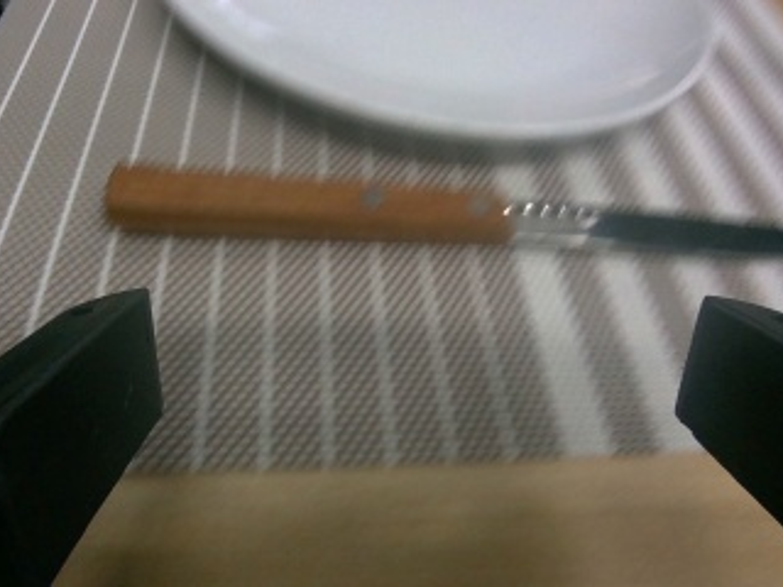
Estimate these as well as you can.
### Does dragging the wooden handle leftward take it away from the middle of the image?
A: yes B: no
A

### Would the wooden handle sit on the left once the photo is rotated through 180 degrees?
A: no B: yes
A

